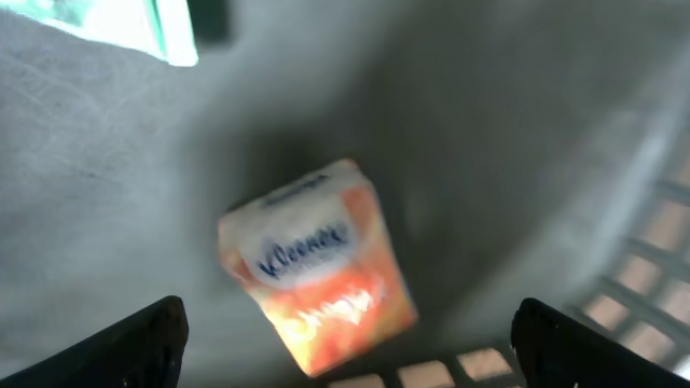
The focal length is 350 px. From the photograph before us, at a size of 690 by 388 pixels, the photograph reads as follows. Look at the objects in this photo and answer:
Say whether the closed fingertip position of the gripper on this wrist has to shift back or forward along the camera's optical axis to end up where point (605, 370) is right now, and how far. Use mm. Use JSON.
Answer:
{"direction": "back", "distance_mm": 32}

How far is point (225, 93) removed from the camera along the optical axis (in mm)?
112

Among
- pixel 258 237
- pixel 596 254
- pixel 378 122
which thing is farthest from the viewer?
pixel 596 254

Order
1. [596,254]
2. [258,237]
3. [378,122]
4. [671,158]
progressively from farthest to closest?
[596,254] → [671,158] → [378,122] → [258,237]

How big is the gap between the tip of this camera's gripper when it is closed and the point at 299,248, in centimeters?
2.7

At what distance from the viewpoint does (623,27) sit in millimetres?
148

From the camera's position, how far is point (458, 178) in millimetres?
155

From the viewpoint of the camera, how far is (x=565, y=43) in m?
0.142

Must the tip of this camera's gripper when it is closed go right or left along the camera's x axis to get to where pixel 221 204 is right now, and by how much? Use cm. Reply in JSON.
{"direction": "left", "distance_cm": 4.5}

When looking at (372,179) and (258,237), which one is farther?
(372,179)

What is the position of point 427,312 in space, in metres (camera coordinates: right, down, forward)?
(0.042, 0.062, 0.185)

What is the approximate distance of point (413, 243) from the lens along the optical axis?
16.2cm

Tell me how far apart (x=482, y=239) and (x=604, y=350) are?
0.112 meters

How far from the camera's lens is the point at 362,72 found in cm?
12.2

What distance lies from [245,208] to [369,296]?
55 mm

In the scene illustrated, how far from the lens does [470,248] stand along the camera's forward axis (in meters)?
0.175

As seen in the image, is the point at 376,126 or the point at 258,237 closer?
the point at 258,237

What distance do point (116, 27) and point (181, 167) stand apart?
4.7 cm

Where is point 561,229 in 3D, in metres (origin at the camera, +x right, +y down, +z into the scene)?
(0.117, 0.019, 0.190)

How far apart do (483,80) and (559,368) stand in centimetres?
10.4

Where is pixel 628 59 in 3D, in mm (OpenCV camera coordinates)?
(126, -61, 155)

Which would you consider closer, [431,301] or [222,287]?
[222,287]

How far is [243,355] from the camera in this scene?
0.158 metres

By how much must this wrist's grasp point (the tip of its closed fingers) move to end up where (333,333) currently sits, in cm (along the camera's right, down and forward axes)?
(-0.4, 1.8, 3.6)

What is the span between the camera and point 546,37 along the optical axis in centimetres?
13.8

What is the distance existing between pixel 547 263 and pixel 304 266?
0.508 feet

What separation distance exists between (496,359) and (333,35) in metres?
0.182
